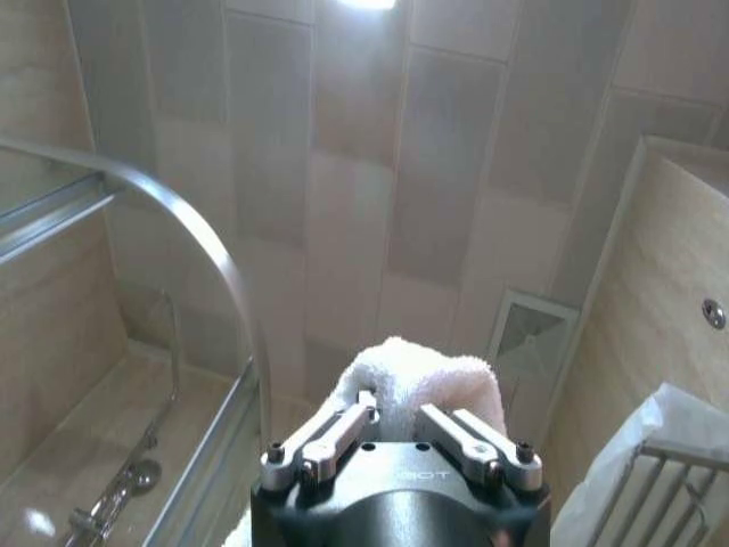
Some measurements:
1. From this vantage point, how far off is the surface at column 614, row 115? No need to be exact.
4 feet
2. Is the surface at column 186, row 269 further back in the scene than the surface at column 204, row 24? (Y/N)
Y
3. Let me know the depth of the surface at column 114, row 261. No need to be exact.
5 feet
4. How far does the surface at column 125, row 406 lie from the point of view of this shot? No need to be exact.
5 feet
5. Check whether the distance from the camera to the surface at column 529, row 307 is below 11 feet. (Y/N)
Y
